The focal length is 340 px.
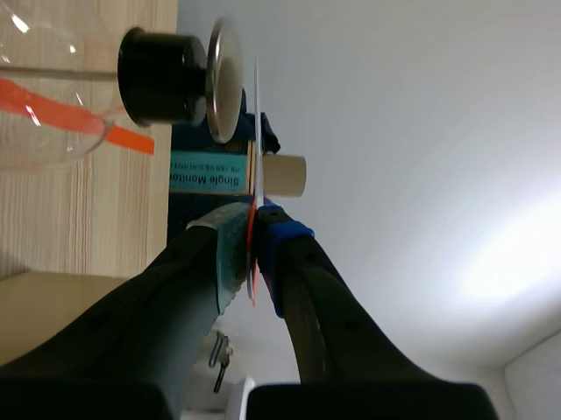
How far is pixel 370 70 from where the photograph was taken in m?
0.951

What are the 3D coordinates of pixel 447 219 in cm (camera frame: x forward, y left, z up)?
(132.1, -62.5, -4.3)

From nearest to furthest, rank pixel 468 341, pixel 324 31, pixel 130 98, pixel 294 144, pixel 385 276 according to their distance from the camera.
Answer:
pixel 130 98
pixel 324 31
pixel 294 144
pixel 385 276
pixel 468 341

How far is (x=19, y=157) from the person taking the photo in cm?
23.0

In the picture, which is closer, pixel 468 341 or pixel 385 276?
pixel 385 276

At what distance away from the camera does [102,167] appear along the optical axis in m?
0.331

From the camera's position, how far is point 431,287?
5.501 ft

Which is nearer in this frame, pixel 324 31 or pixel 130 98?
pixel 130 98

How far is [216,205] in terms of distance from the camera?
0.560 meters

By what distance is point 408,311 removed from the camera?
186.7 cm

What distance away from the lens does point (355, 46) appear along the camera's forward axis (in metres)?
0.911

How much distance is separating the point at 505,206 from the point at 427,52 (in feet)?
2.261

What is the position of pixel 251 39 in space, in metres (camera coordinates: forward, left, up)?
(0.909, 0.092, 0.450)

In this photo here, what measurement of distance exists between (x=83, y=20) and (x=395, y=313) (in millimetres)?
1939

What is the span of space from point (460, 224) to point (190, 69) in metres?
1.416

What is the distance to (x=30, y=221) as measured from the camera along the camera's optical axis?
0.243m

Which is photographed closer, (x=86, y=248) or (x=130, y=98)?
(x=130, y=98)

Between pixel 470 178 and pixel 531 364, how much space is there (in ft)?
5.392

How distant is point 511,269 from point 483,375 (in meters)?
1.238

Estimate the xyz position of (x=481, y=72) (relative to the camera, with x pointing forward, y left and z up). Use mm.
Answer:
(935, -541, 376)

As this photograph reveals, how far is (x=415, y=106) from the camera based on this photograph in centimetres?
101.4

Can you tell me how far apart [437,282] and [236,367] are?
5.052 feet

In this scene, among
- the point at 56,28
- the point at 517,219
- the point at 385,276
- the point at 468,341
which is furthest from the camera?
the point at 468,341
